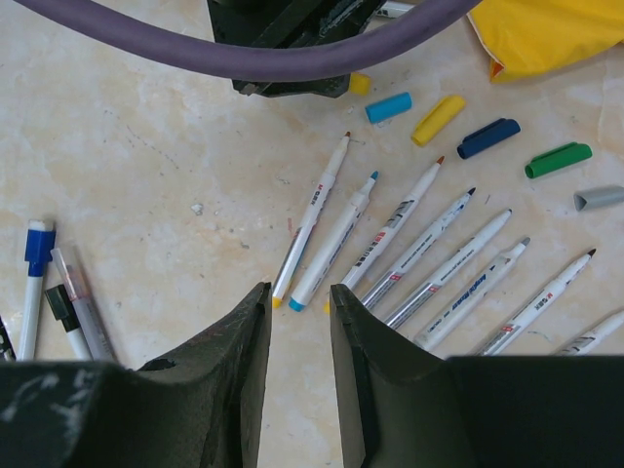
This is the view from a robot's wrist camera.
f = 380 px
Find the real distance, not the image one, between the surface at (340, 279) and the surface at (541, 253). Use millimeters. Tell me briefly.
About 143 mm apart.
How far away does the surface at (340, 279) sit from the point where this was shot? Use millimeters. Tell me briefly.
271 mm from the camera.
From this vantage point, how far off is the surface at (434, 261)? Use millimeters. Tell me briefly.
The depth is 270 mm.
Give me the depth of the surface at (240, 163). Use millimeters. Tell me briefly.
The surface at (240, 163) sits about 273 mm away.
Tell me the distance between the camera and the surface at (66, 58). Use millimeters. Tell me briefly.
The depth is 275 mm.
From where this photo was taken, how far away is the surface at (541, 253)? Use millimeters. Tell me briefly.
The surface at (541, 253) sits about 268 mm away.
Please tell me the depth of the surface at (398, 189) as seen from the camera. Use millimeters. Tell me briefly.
Around 270 mm.
